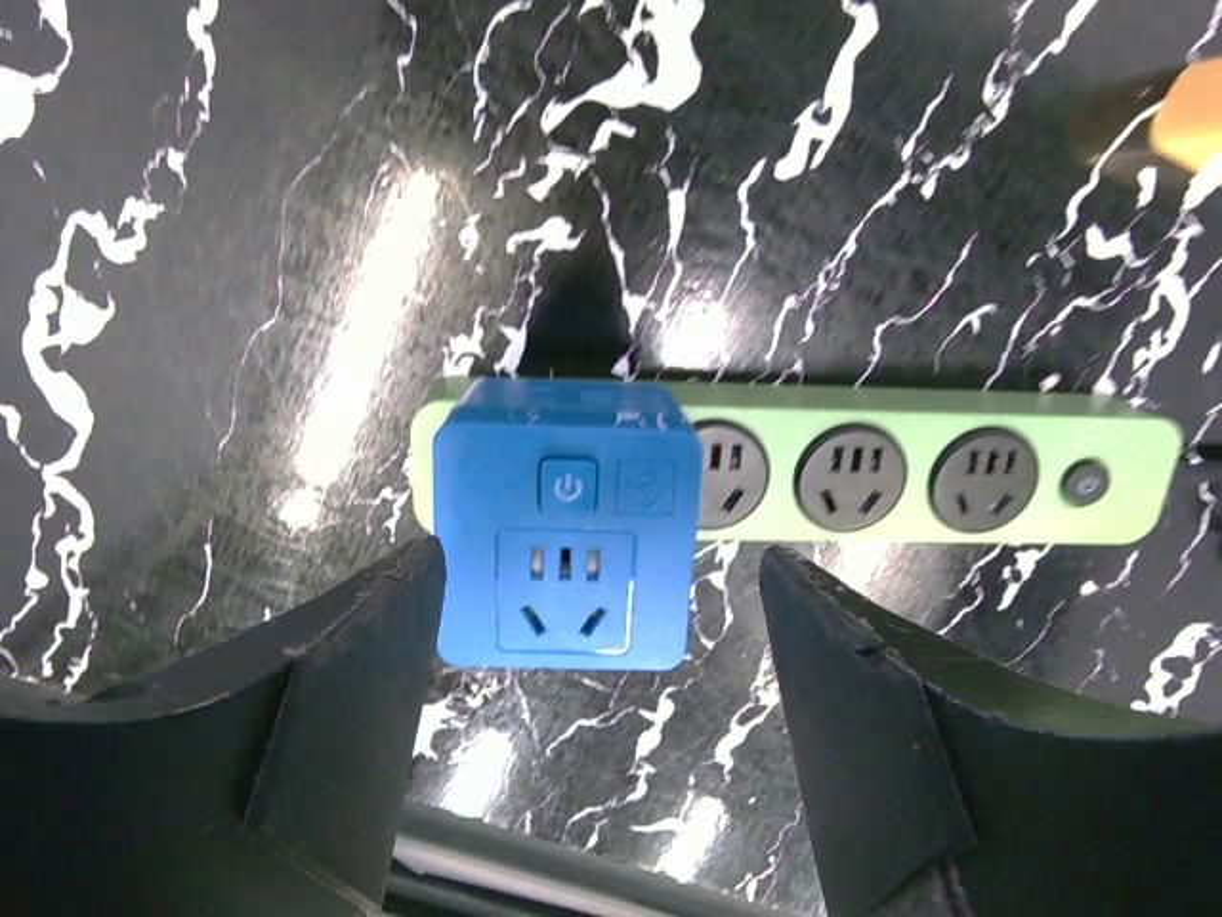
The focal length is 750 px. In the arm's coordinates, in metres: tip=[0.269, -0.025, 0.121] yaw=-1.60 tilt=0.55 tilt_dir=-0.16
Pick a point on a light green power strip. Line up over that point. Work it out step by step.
Light green power strip: pixel (1066, 428)
Spot straight below the gripper: (598, 522)
Error right in the picture ~ 0.154 m
Error up in the picture ~ 0.004 m
Picture right, in the arm's axes = (cos(yaw), sin(yaw)) = (cos(-1.60), sin(-1.60)) = (-0.029, -1.000)
Picture up, in the arm's axes = (-sin(yaw), cos(yaw)) = (1.000, -0.029)
Move = error right * picture right + error up * picture up = 0.154 * (-0.029, -1.000) + 0.004 * (1.000, -0.029) = (0.000, -0.154) m
Target = tip + move = (0.269, -0.025) + (0.000, -0.154) = (0.269, -0.179) m
Distance to move = sqrt(0.000**2 + (-0.154)**2) = 0.154 m
Lined up to begin with (within 0.02 m)? 0.154 >= 0.02, so no
